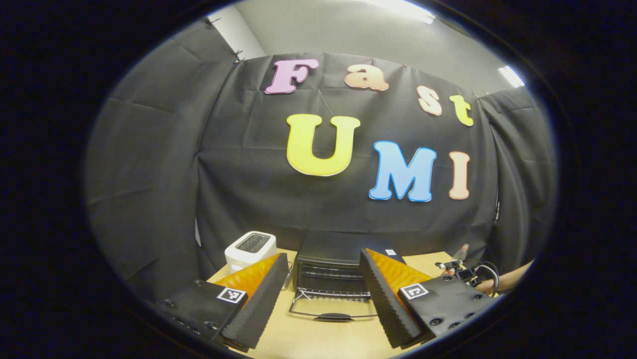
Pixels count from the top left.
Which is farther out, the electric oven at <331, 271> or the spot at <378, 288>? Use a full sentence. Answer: Ranking the electric oven at <331, 271> and the spot at <378, 288> by depth, the farther comes out as the electric oven at <331, 271>.
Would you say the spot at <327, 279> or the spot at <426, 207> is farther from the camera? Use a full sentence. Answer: Seen from the camera, of the spot at <327, 279> and the spot at <426, 207> the further one is the spot at <426, 207>.
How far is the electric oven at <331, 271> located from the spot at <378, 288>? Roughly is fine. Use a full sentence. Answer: The actual distance between the electric oven at <331, 271> and the spot at <378, 288> is close to 20 in.
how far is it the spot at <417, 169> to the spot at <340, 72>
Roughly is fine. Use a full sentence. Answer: A string stretched from the spot at <417, 169> to the spot at <340, 72> would measure 30 in.
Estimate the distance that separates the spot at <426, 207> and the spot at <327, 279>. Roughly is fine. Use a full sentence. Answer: Measured point to point, the spot at <426, 207> and the spot at <327, 279> are 25 in apart.
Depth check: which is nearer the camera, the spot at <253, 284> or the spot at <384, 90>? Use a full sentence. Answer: In the comparison between the spot at <253, 284> and the spot at <384, 90>, the closer to the camera is the spot at <253, 284>.
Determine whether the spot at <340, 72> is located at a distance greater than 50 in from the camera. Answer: nope
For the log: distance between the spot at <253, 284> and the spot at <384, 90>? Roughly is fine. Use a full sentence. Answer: A string stretched from the spot at <253, 284> to the spot at <384, 90> would measure 38 in.
